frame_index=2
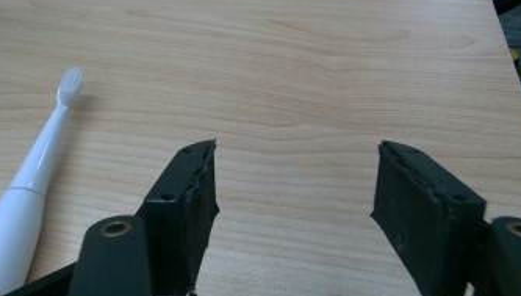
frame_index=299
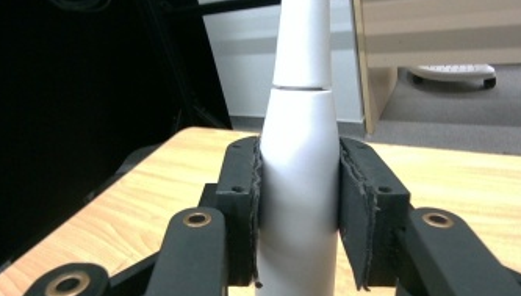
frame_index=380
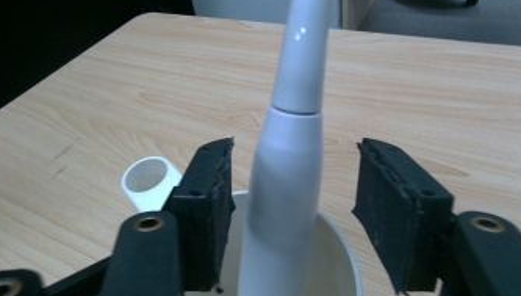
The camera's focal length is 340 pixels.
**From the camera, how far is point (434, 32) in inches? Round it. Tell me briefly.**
About 57 inches.

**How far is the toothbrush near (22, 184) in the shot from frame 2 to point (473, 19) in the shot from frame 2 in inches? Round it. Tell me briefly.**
About 12 inches apart.

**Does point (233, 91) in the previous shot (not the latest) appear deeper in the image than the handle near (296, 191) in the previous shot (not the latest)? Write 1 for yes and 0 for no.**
1

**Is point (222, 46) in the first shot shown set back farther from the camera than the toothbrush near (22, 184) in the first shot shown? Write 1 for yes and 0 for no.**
1

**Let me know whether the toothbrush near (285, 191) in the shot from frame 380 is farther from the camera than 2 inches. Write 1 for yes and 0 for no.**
1

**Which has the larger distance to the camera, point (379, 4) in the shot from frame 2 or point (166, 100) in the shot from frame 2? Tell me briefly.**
Point (379, 4) in the shot from frame 2, by depth.

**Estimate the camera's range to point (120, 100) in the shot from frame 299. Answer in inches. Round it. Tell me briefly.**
54 inches, roughly.

